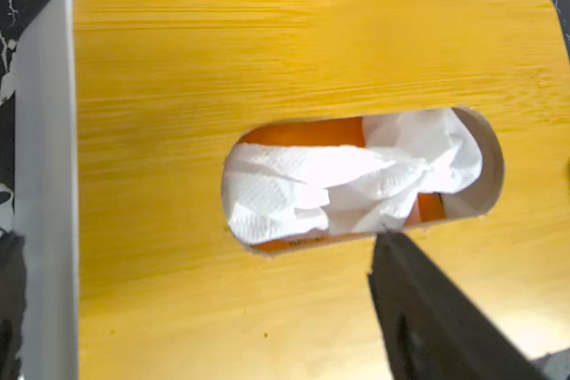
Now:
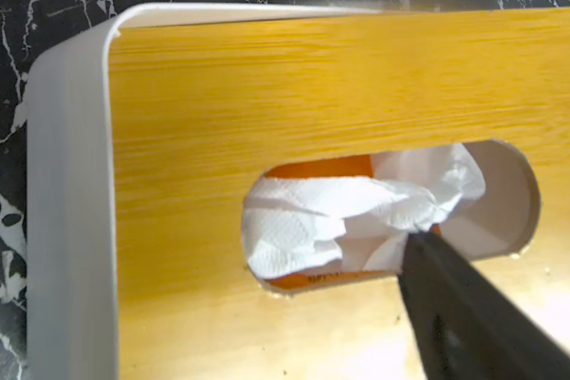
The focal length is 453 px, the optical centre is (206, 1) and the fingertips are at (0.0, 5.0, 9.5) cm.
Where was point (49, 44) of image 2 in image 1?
[38, 9]
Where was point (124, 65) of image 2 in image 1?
[101, 23]
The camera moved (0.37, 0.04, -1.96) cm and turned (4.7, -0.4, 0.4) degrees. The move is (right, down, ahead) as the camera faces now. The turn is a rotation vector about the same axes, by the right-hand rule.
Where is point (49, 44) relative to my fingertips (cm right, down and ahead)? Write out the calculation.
Same point in image 1: (38, 9)
Lens distortion: small
With the camera's turn undone = (38, 9) rotated by (-4.7, 0.4, -0.4) degrees = (41, 47)
Shift in x = 41 - 49 = -8 px, too small to triangulate
Estimated depth ≈ 20.8 cm
Right of the camera = (x - centre x) × depth / focal length = (49 - 206) × 20.8 / 453 = -7.2 cm
Down from the camera = (y - centre y) × depth / focal length = (44 - 1) × 20.8 / 453 = 2.0 cm
Offset = (right, down, depth) - fingertips = (-7.2, 2.0, 20.8) - (0.0, 5.0, 9.5) = (-7.2, -3.0, 11.3) cm
Between the fingers? no
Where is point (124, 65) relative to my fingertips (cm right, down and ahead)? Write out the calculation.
Same point in image 1: (101, 23)
Lens distortion: small, but non-square pixels can throw off triangulation
Estimated depth ≈ 13.0 cm
Right of the camera = (x - centre x) × depth / focal length = (124 - 206) × 13.0 / 453 = -2.4 cm
Down from the camera = (y - centre y) × depth / focal length = (65 - 1) × 13.0 / 453 = 1.8 cm
Offset = (right, down, depth) - fingertips = (-2.4, 1.8, 13.0) - (0.0, 5.0, 9.5) = (-2.4, -3.2, 3.5) cm
Between the fingers? no
